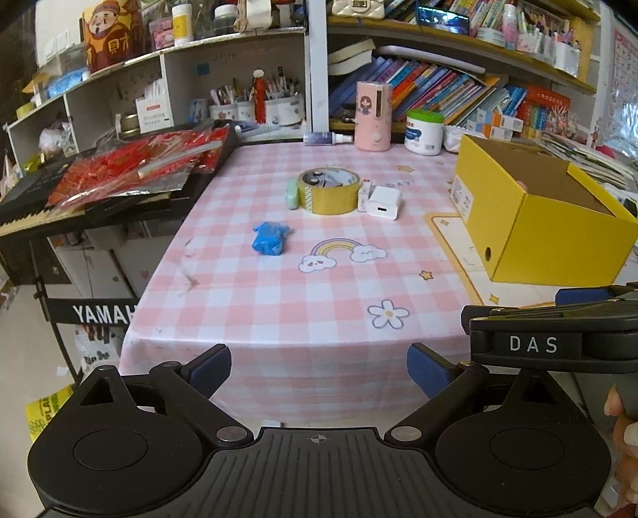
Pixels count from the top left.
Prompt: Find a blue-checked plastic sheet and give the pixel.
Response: No blue-checked plastic sheet visible

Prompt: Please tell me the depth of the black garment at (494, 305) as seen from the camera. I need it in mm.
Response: No black garment in this image

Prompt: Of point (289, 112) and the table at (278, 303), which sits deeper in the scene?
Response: Point (289, 112)

